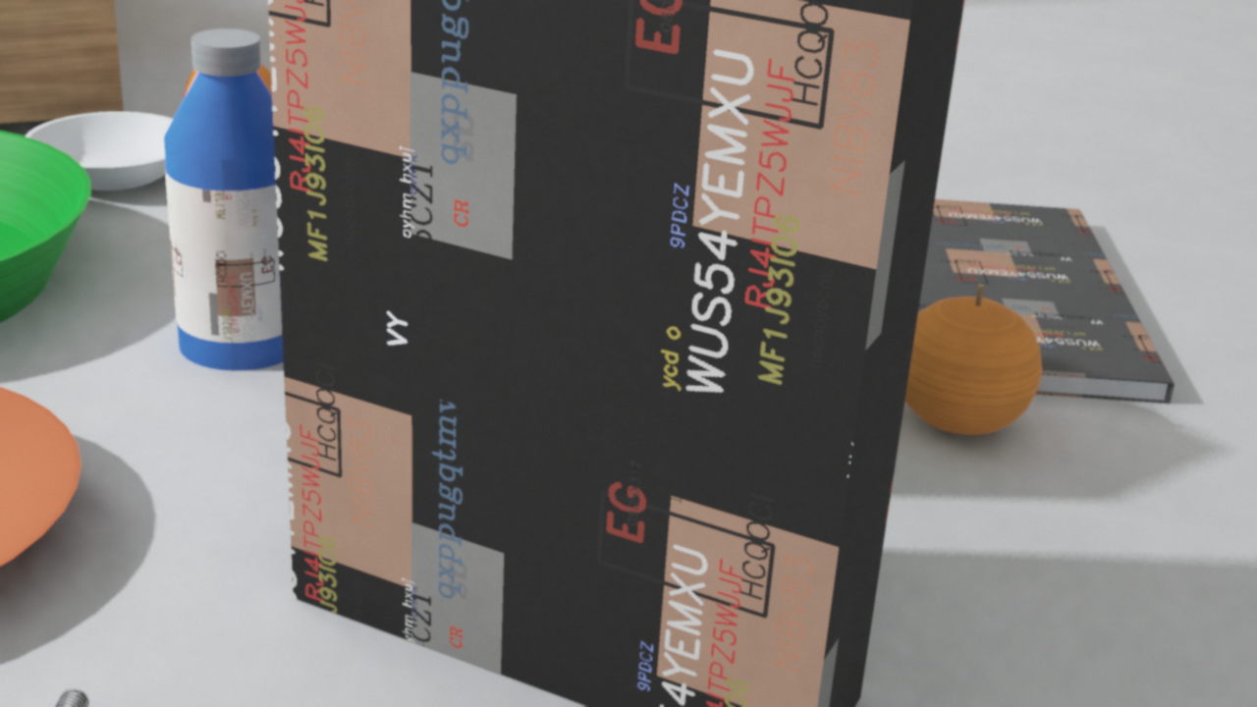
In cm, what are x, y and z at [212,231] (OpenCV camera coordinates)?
(-18.9, -5.6, 75.2)

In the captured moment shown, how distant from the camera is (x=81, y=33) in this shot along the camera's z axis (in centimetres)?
103.6

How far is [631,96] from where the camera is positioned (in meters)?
0.475

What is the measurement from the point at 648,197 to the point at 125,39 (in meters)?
0.876

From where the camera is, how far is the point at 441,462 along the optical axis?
562 millimetres

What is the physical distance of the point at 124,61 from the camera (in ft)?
3.939

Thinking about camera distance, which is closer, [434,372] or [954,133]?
[434,372]

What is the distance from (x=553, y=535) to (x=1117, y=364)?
0.379m

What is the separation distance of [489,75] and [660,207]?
66mm

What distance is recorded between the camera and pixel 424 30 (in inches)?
19.62

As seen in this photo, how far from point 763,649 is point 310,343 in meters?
0.186

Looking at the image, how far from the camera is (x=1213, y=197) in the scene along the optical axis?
107.3 cm

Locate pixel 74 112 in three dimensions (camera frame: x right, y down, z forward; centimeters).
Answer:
(-35.4, -15.4, 105.6)

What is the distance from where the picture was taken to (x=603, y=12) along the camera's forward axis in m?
0.469

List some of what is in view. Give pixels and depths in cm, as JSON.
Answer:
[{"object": "bottle", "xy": [225, 208], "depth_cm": 74.7}]

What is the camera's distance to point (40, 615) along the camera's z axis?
606 mm

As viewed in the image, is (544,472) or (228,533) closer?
(544,472)
